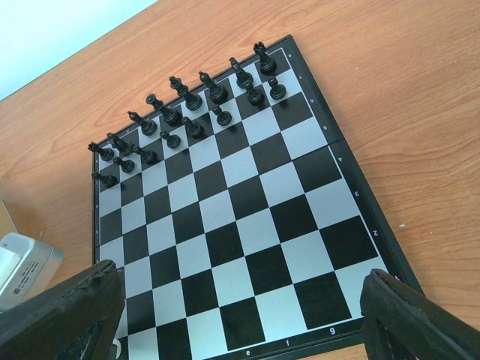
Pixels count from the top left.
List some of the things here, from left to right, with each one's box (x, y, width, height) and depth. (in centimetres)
1. black chess piece: [88, 142, 27, 19]; 35.2 cm
2. black chess piece: [92, 172, 26, 16]; 33.6 cm
3. black and white chessboard: [94, 36, 324, 324]; 24.0 cm
4. black chess piece: [107, 133, 26, 23]; 33.8 cm
5. black chess piece: [112, 157, 23, 16]; 32.8 cm
6. black chess piece: [128, 111, 30, 25]; 33.4 cm
7. black chess piece: [133, 146, 25, 19]; 32.1 cm
8. black chess piece: [146, 94, 17, 16]; 30.3 cm
9. black chess piece: [155, 98, 27, 28]; 32.6 cm
10. black chess piece: [160, 130, 21, 18]; 31.1 cm
11. black chess piece: [169, 76, 33, 35]; 31.9 cm
12. black chess piece: [182, 117, 22, 22]; 30.4 cm
13. black chess piece: [199, 71, 29, 33]; 30.9 cm
14. black chess piece: [212, 106, 20, 20]; 29.2 cm
15. black chess piece: [230, 57, 23, 31]; 29.7 cm
16. black chess piece: [245, 84, 20, 22]; 28.7 cm
17. black chess piece: [254, 42, 23, 32]; 29.5 cm
18. black chess piece: [268, 76, 18, 24]; 27.7 cm

